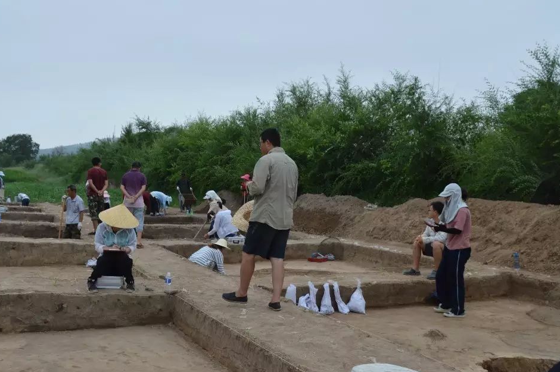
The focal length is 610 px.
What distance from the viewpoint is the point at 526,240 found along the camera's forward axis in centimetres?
1028

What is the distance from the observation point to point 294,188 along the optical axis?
18.4ft

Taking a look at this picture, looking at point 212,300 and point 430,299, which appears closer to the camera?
point 212,300

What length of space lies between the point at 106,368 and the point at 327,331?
1753 mm

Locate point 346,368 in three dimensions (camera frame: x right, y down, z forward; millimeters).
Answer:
(431, 1186, 3910)

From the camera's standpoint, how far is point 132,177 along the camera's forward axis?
10773 mm

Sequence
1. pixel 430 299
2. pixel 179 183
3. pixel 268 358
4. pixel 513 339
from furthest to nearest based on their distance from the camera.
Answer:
pixel 179 183, pixel 430 299, pixel 513 339, pixel 268 358

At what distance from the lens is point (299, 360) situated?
3.99 meters

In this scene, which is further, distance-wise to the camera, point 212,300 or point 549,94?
point 549,94

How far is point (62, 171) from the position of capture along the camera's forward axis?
53.2 metres

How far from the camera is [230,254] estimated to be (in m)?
11.6

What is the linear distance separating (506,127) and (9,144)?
3008 inches

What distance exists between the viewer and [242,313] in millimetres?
5351

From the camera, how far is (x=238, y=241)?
11477mm

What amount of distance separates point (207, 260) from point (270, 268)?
7.65 ft

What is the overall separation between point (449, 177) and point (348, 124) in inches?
156

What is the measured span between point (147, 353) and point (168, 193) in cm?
2898

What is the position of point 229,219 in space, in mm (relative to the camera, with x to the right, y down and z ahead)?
(-827, 543, 9847)

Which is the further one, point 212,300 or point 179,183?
point 179,183

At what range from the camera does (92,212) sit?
1233 cm

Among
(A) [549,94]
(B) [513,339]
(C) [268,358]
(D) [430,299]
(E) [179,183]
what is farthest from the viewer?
(E) [179,183]

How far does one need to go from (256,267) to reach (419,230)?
3.88m

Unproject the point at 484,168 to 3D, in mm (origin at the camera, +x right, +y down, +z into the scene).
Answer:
(4476, -374, 13472)
